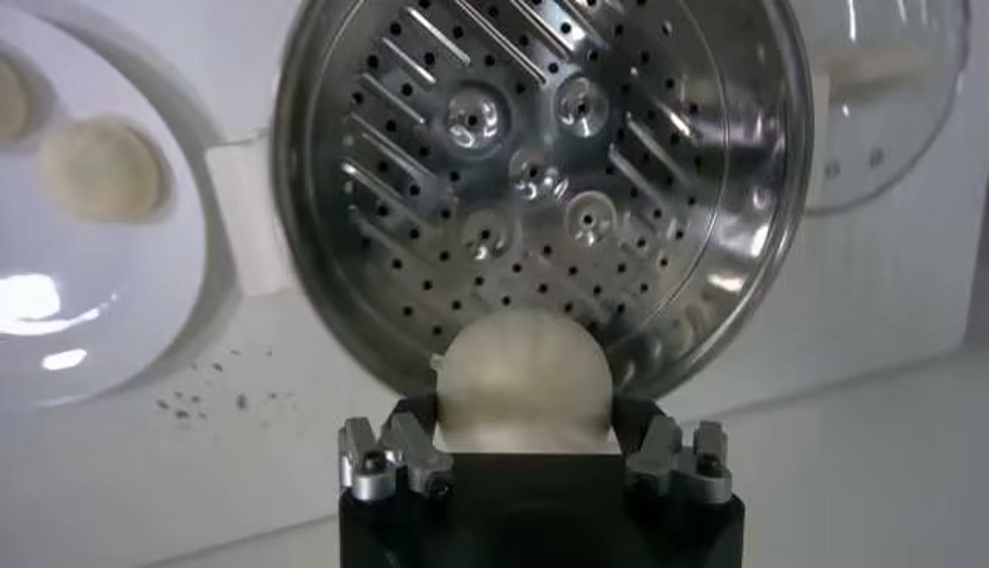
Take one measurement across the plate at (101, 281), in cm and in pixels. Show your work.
Real size ≈ 27.7 cm
Edges: (102, 59), (102, 391)
Size in pixels = 391 - 59 = 332 px
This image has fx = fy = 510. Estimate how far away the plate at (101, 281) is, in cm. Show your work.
Distance from the camera = focal length · real size / size in pixels = 510 · 27.7 / 332 = 42.6 cm
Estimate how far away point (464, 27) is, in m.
0.30
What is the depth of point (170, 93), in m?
0.41
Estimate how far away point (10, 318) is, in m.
0.43
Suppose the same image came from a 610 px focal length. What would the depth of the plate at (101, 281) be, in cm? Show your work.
Distance from the camera = focal length · real size / size in pixels = 610 · 27.7 / 332 = 50.9 cm
